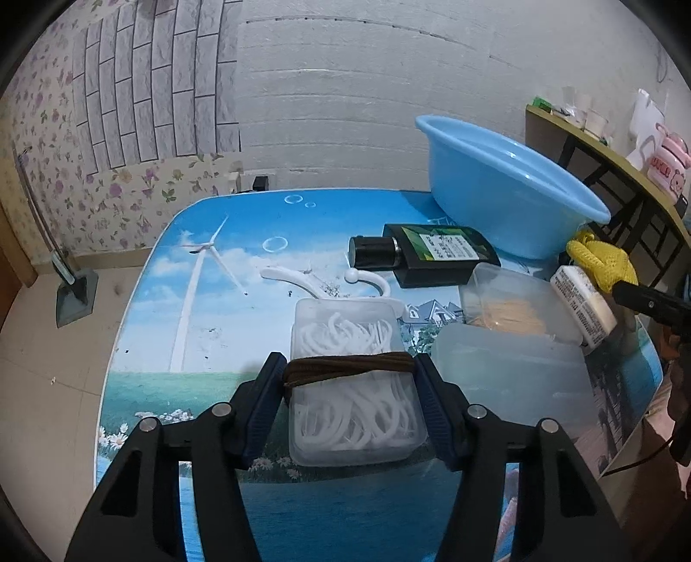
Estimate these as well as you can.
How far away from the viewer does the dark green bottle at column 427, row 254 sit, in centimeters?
18.3 centimeters or so.
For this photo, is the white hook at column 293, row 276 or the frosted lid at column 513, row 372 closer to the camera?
The frosted lid, it seems.
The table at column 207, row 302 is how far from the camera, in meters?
0.166 meters, roughly.
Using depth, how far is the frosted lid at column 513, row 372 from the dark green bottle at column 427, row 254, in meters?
I get 0.101 meters.
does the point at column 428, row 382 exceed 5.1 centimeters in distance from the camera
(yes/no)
Yes
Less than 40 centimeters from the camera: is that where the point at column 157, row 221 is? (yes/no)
No
